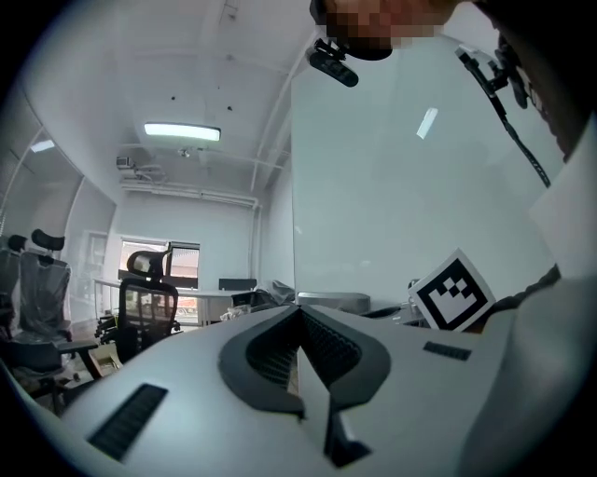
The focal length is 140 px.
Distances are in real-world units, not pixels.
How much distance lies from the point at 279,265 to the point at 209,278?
165.8 centimetres

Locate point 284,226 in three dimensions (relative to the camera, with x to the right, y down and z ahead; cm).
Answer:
(-27.7, -21.0, 252.6)

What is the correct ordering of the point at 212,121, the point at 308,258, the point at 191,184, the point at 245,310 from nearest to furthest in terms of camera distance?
the point at 308,258 < the point at 245,310 < the point at 212,121 < the point at 191,184

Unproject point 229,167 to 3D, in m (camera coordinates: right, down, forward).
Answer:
(-1.769, -1.799, 3.110)

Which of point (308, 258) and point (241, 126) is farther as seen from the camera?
point (241, 126)

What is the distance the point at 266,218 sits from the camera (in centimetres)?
358.4

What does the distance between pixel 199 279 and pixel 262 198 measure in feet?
8.209

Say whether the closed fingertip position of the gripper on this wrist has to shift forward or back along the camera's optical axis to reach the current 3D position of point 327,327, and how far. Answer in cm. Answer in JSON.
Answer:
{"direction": "back", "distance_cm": 3.8}

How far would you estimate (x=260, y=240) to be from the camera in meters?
3.424

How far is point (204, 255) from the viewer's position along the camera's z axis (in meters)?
2.794

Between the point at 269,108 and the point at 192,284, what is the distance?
3725 millimetres

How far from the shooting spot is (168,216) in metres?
2.553

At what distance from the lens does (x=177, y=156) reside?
244.3 cm

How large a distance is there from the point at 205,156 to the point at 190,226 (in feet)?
5.373

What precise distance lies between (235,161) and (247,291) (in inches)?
119.51

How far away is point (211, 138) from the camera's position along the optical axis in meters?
1.559

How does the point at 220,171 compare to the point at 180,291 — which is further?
the point at 220,171

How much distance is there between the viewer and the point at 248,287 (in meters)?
2.912

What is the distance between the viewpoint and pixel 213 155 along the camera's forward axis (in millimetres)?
2664

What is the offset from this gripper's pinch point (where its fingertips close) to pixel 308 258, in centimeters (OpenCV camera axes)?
(1.6, 0.0, 25.8)

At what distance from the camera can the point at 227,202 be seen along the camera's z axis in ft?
10.446

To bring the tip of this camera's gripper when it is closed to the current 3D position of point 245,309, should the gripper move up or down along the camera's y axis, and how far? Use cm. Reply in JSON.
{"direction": "down", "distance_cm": 69.8}

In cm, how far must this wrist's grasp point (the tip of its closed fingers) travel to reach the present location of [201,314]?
345.2

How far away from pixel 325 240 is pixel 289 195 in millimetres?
2255

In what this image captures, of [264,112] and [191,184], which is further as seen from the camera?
[191,184]

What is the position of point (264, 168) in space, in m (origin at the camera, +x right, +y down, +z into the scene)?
(-0.824, -1.667, 3.075)

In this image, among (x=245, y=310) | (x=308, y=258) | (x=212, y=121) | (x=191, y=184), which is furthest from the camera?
(x=191, y=184)
